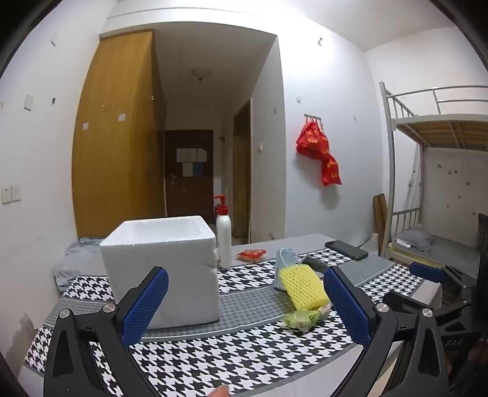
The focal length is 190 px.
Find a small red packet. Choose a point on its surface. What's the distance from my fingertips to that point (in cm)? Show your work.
Where the fingertips would meet: pixel (245, 261), depth ≈ 13.1 cm
Small red packet: pixel (248, 255), depth ≈ 55.1 cm
Ahead = object depth - fingertip depth = 55.1 - 13.1 = 42.0 cm
Right of the fingertips ≈ 0.8 cm
Down from the fingertips ≈ 9.4 cm
Total distance = √(ahead² + right² + down²) = √(42.0² + 0.8² + 9.4²) = 43.0 cm
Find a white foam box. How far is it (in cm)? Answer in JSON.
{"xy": [180, 244], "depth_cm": 24.9}
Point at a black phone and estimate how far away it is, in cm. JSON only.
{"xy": [338, 245], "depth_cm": 61.3}
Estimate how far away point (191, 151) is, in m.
3.726
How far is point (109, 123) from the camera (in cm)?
109.4
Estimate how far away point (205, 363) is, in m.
0.198
